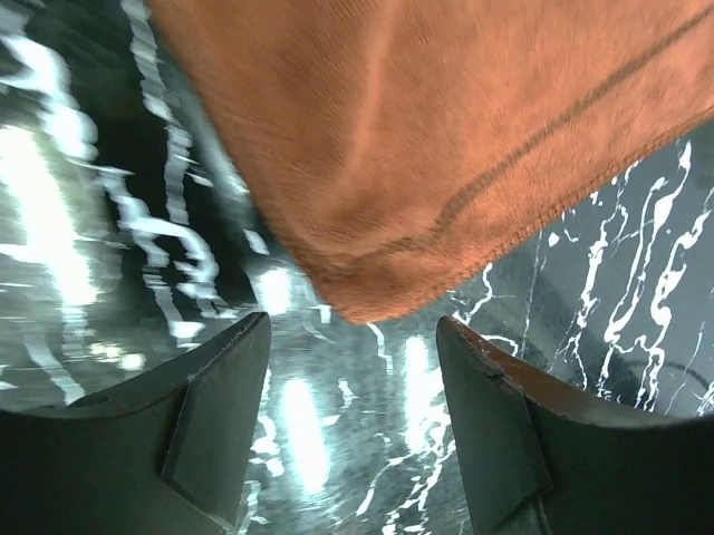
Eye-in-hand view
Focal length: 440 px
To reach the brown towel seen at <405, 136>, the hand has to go right.
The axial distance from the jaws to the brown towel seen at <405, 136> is 4.7cm.
